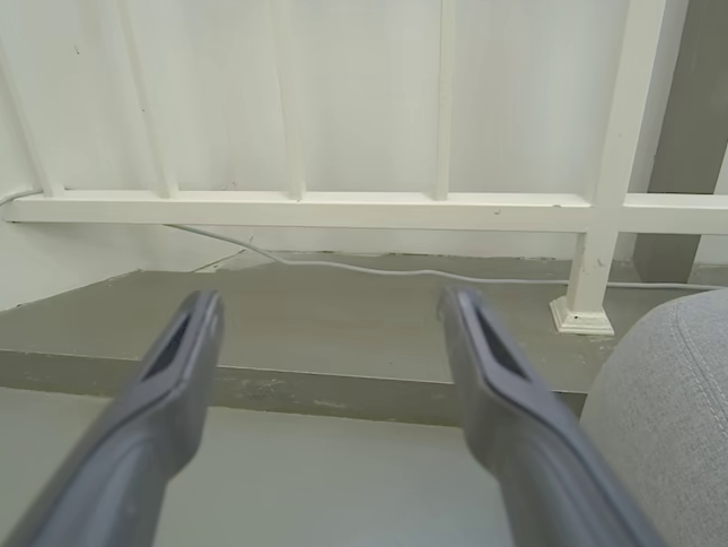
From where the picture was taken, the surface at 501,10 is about 822 mm away.
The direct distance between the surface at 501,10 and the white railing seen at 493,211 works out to 325 mm.
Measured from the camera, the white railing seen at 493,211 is 725 mm away.
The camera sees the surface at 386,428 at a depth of 736 mm.
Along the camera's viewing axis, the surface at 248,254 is 1026 mm out.
